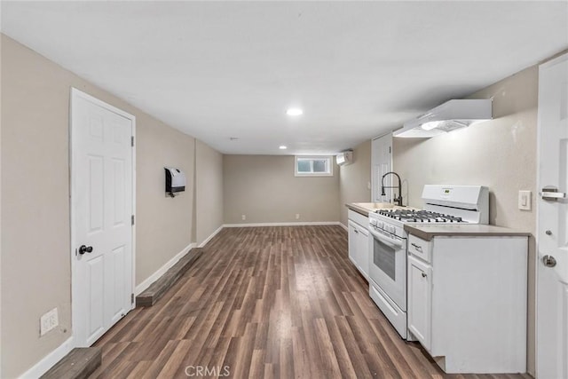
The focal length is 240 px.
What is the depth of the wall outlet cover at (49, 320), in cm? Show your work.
Edges: (56, 307), (40, 336)
Real size ≈ 22.2 cm
Size in pixels = √((56 - 40)² + (336 - 307)²) = 33 px
Distance from the camera = focal length × real size / size in pixels = 240 × 22.2 / 33 = 161.5 cm
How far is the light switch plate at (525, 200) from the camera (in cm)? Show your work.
Edges: (524, 190), (524, 210)
Real size ≈ 14.8 cm
Size in pixels = 210 - 190 = 20 px
Distance from the camera = focal length × real size / size in pixels = 240 × 14.8 / 20 = 177.6 cm
